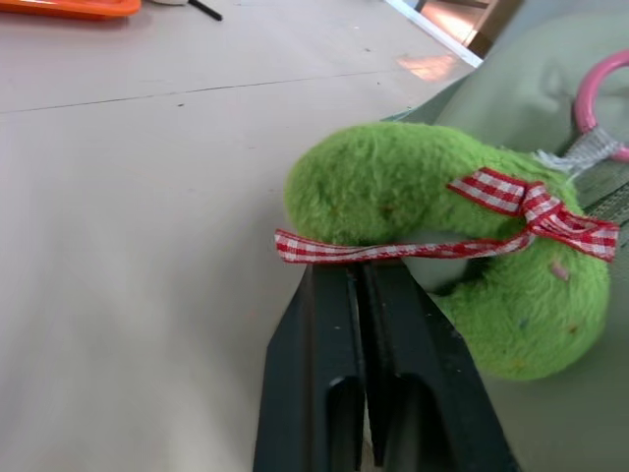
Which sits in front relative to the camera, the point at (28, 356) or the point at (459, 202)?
The point at (459, 202)
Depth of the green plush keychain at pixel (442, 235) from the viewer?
~3.4 inches
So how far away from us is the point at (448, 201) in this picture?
~3.3 inches
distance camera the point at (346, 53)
~17.4 inches
